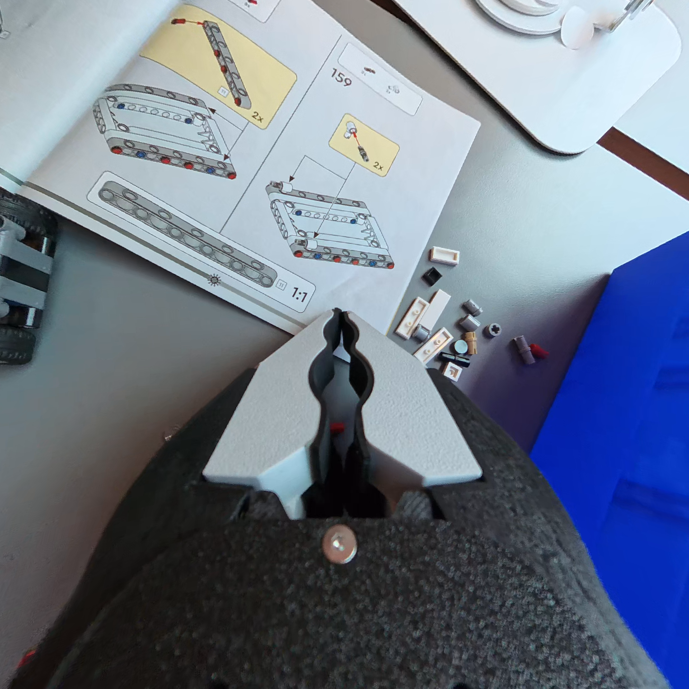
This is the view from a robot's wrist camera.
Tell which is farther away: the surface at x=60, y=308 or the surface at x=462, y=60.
The surface at x=462, y=60
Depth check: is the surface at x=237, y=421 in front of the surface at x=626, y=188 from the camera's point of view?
Yes
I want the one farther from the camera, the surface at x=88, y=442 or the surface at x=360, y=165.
The surface at x=360, y=165
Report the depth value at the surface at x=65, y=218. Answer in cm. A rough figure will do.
14 centimeters
